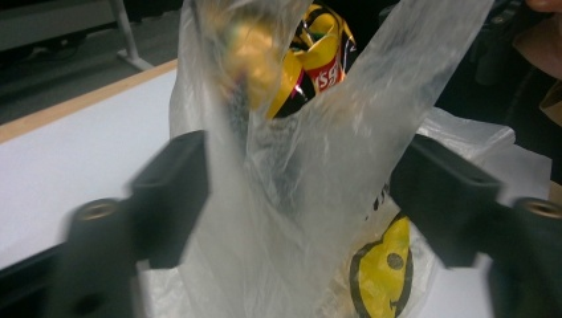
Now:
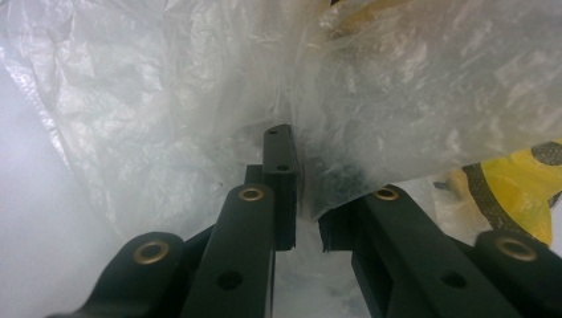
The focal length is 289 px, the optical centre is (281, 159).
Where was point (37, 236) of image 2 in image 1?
out of view
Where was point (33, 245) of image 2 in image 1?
out of view
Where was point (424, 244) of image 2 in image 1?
on the gripper
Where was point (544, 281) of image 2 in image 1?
on the gripper
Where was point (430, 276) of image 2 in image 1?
on the gripper
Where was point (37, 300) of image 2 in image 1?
out of view
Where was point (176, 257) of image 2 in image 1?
on the gripper
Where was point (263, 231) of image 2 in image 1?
on the gripper
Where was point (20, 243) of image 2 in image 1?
out of view
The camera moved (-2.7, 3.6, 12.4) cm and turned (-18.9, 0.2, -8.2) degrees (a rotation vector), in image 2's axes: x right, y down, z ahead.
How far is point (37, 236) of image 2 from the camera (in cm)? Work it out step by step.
Match in image 1: out of view, so can't triangulate
Depth by eye ~ 10.0 cm
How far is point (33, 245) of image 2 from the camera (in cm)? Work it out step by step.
Match in image 1: out of view, so can't triangulate
Depth by eye ~ 9.8 cm
